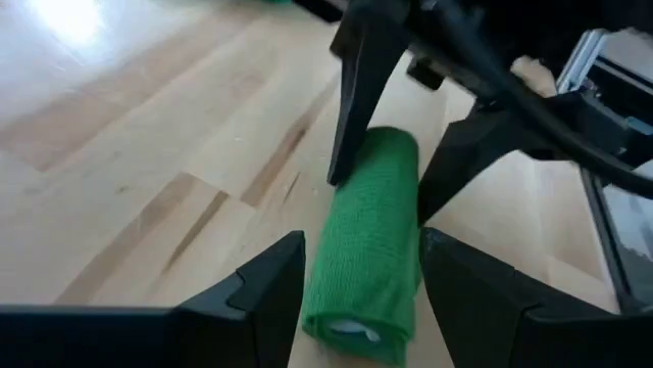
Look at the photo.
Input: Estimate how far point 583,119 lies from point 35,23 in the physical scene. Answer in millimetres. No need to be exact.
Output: Close to 304 mm.
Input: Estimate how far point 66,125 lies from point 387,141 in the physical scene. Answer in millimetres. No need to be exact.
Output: Close to 163 mm.
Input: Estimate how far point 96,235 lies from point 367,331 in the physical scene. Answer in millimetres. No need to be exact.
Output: Close to 120 mm.
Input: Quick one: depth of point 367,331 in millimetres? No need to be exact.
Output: Its depth is about 123 mm.
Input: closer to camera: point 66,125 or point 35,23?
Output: Point 66,125 is nearer the lens.
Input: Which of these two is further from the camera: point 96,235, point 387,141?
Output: Farther: point 387,141
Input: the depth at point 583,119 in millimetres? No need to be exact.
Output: Close to 149 mm.
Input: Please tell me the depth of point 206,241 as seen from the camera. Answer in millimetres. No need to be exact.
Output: The depth is 154 mm.
